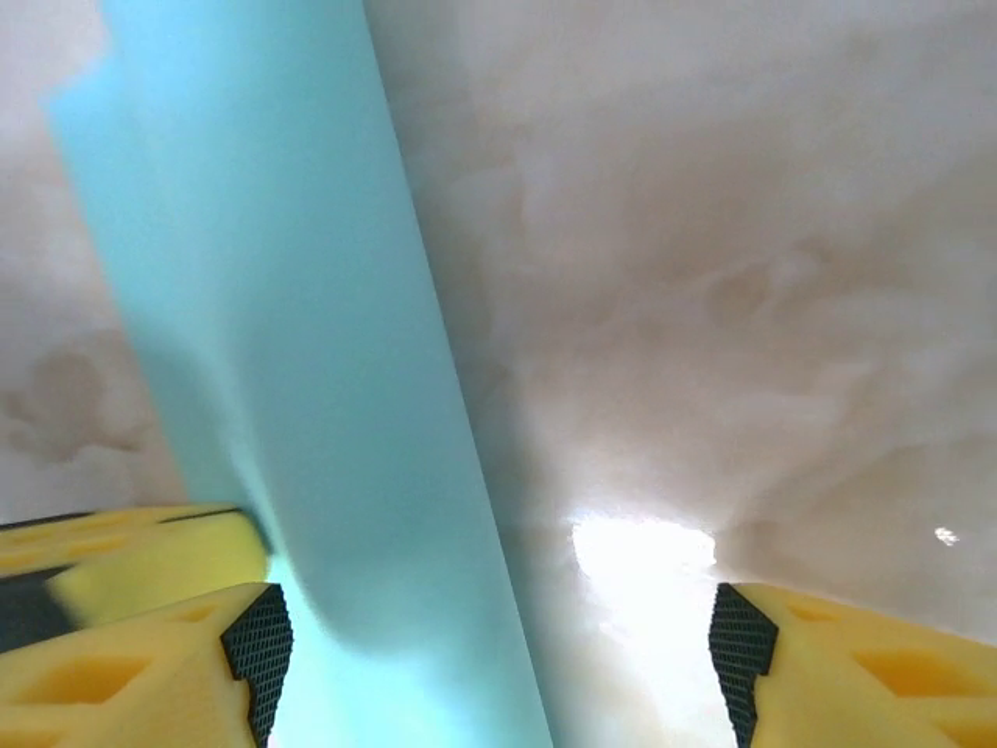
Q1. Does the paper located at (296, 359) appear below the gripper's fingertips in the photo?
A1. no

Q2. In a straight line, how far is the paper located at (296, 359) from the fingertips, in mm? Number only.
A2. 59

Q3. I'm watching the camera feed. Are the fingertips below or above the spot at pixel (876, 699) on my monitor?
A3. above

